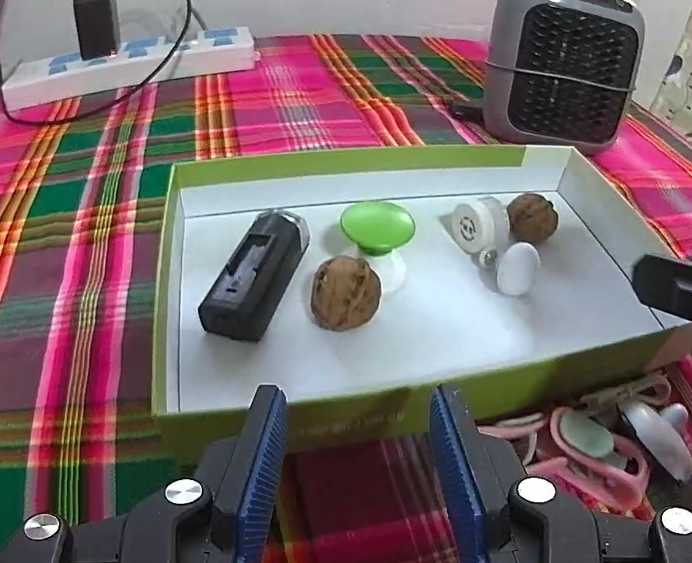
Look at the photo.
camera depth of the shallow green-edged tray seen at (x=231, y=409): 5.4 inches
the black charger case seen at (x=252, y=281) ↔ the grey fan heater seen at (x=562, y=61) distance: 10.2 inches
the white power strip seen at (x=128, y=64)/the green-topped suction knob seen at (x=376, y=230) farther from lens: The white power strip
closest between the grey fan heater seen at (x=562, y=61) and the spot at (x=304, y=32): The grey fan heater seen at (x=562, y=61)
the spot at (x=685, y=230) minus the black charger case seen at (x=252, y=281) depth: 3.7 inches
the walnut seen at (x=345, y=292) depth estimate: 7.5 inches
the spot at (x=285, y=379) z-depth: 7.3 inches
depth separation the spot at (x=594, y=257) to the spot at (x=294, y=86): 5.8 inches
